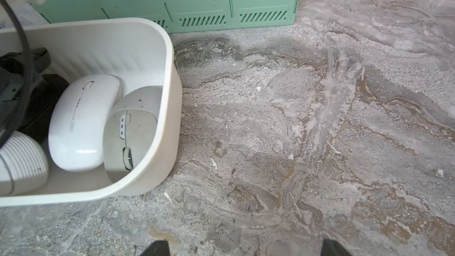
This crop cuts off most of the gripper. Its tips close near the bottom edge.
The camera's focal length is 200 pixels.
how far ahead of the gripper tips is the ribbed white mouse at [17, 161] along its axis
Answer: 9.0 cm
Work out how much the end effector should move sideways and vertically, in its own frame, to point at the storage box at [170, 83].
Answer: left 7.2 cm and up 4.8 cm
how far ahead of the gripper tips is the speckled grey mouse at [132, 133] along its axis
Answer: 10.5 cm
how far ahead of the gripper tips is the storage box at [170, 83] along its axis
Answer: 11.2 cm
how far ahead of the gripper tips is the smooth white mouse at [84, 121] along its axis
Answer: 12.5 cm
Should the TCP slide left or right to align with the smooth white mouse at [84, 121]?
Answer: left
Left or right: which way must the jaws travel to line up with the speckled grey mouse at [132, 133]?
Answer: left
